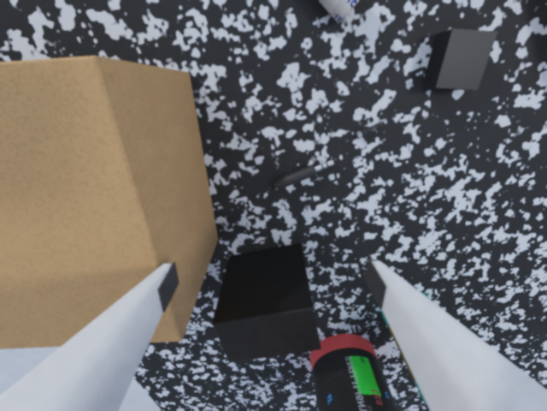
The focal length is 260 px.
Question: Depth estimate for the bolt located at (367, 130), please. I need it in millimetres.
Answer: Approximately 171 millimeters

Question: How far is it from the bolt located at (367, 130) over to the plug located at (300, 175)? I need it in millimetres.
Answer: Approximately 53 millimeters

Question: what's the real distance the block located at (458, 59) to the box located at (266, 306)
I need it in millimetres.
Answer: Approximately 180 millimeters

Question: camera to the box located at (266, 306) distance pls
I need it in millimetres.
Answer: Approximately 157 millimeters

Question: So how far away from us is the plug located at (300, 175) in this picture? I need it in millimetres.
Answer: Approximately 179 millimeters

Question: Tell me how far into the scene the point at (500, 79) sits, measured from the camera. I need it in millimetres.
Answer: Approximately 161 millimeters

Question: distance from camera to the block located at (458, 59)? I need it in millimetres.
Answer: Approximately 143 millimeters

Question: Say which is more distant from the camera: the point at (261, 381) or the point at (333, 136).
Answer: The point at (261, 381)

